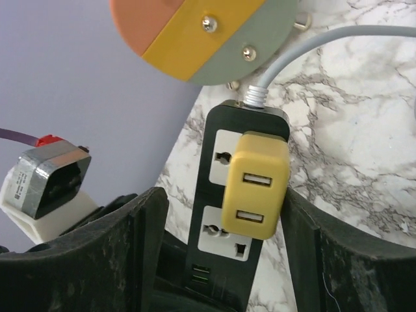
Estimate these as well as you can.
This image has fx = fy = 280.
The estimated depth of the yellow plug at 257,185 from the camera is 126 millimeters.
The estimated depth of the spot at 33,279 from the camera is 54 millimeters.
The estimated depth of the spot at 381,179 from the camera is 278 millimeters.
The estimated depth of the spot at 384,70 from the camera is 306 millimeters.
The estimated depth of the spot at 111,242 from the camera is 86 millimeters.
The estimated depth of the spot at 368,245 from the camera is 68 millimeters.
